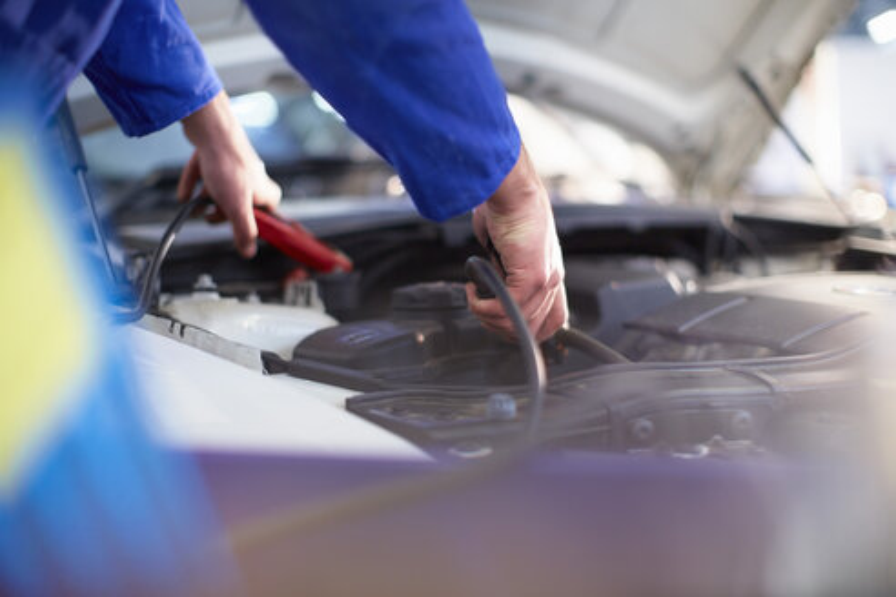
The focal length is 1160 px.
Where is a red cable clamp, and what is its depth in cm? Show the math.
Location: (299, 242)
Edges: (255, 217), (350, 270)
Apparent size = √((350 − 255)² + (270 − 217)²) = 109 px
Physical size ≈ 11.5 cm
Depth = focal length × physical size / apparent size = 1160 × 11.5 / 109 = 122.4 cm
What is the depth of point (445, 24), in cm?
71.9
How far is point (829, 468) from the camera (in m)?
0.684
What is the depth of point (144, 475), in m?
0.677
